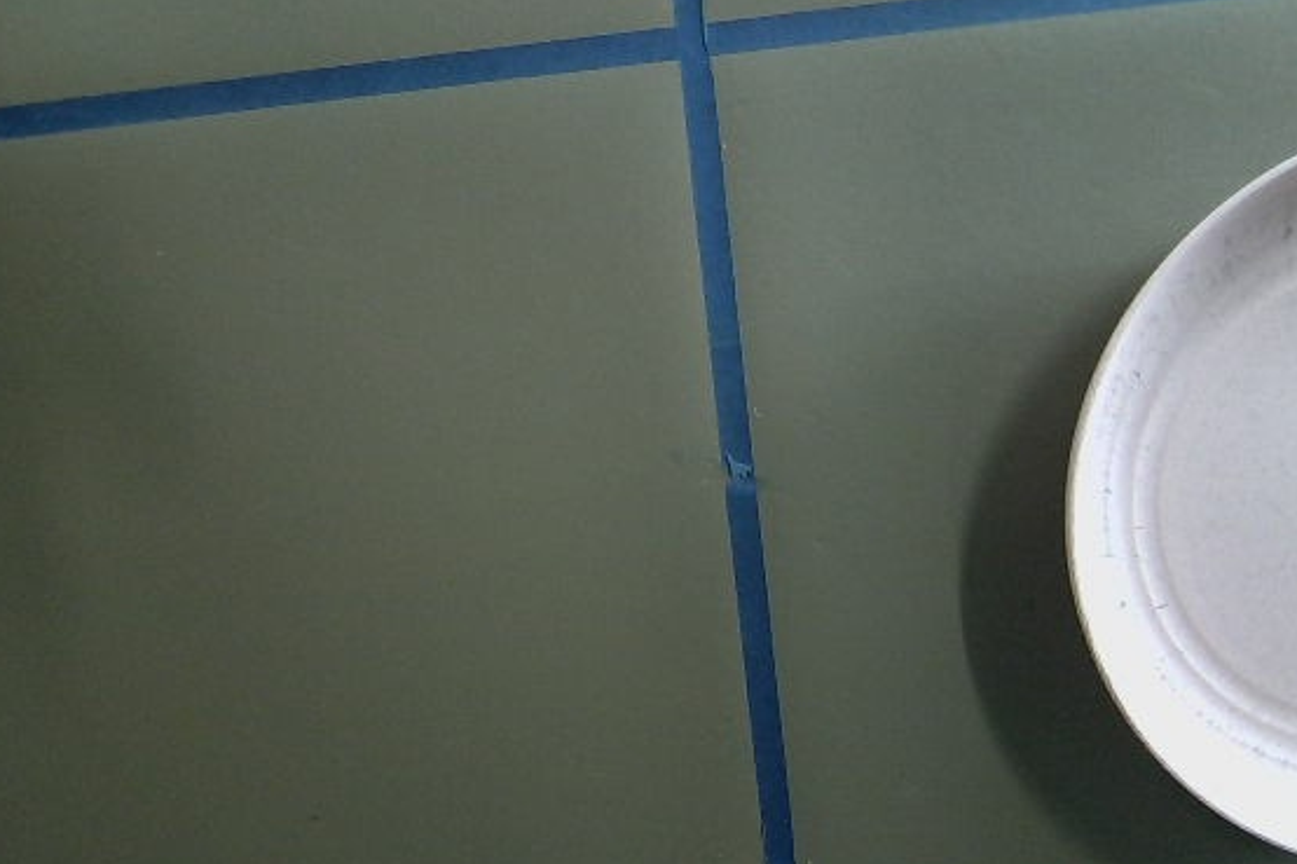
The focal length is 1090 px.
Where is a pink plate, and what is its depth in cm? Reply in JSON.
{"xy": [1274, 563], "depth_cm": 35.0}
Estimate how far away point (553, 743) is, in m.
0.359
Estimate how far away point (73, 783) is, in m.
0.361
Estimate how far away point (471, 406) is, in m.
0.349
